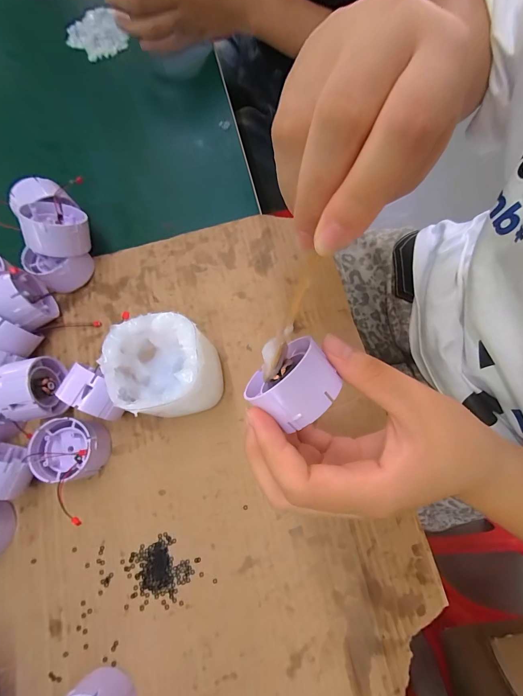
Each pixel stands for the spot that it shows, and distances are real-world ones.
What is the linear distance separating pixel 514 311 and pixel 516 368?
5.0 centimetres

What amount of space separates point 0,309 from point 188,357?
16.2 centimetres

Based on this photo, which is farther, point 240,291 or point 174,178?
point 174,178

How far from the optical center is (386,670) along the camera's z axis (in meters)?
0.189

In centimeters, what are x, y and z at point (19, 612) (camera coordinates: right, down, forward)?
(-17.3, 19.3, 23.5)

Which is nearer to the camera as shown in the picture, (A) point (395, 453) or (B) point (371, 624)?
(A) point (395, 453)

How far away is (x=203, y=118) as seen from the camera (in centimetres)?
53.6

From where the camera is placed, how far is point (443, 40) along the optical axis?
0.363 feet

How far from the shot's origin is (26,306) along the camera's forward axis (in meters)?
0.270

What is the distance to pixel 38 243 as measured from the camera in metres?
0.278

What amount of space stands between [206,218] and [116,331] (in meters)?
0.587

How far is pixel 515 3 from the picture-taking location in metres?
0.222

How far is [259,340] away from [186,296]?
7.8 cm

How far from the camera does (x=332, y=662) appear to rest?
0.195 m

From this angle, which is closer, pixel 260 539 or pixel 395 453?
pixel 395 453

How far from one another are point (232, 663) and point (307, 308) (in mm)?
267

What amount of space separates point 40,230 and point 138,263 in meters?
0.072

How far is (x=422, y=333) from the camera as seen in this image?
1.179 feet

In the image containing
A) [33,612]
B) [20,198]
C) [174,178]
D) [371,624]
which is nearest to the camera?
[371,624]

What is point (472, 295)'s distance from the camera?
304 mm

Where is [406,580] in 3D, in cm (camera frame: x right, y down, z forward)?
(10.7, 17.0, 21.1)

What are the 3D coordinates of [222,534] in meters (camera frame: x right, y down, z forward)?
(-0.028, 0.140, 0.231)

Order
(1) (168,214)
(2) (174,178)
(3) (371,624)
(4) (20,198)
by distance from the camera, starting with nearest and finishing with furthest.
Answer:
1. (3) (371,624)
2. (4) (20,198)
3. (2) (174,178)
4. (1) (168,214)
